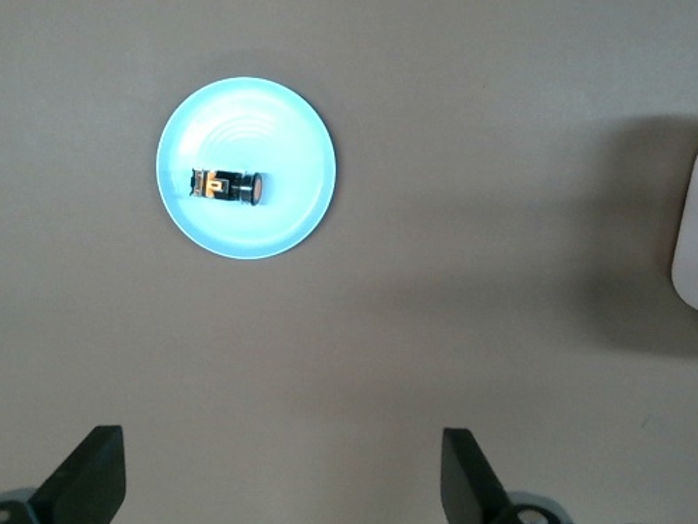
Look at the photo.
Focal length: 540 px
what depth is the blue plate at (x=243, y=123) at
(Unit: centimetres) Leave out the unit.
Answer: 55.4
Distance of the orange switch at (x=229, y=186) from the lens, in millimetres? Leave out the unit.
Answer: 533
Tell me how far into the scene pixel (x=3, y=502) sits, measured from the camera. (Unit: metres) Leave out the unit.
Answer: 0.106
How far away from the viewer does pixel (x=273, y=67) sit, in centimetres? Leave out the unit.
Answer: 54.9
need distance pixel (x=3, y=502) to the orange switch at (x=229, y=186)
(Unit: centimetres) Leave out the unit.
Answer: 44.8
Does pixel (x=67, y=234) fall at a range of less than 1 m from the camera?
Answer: Yes
